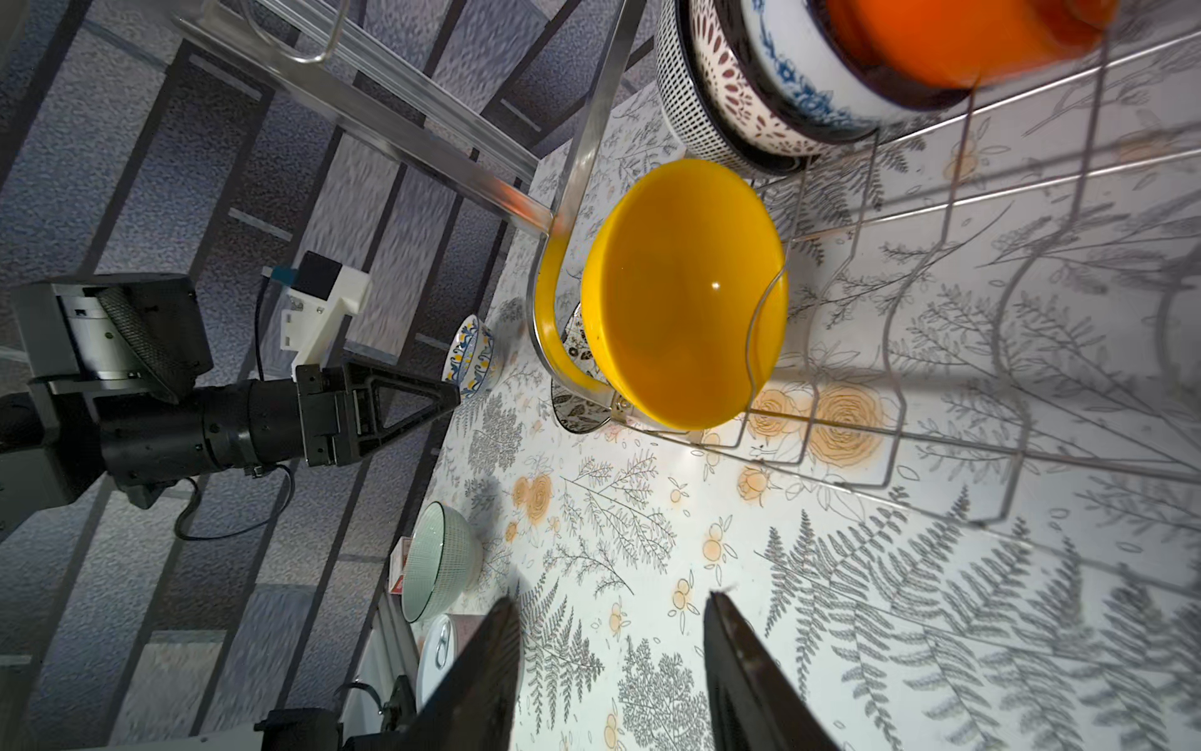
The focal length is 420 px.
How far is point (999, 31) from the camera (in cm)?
12.4
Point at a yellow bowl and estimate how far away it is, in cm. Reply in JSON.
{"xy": [685, 259], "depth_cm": 20.1}
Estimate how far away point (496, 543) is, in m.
0.458
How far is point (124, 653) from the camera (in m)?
0.552
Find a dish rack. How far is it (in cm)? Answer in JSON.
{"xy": [998, 447], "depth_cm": 16.2}
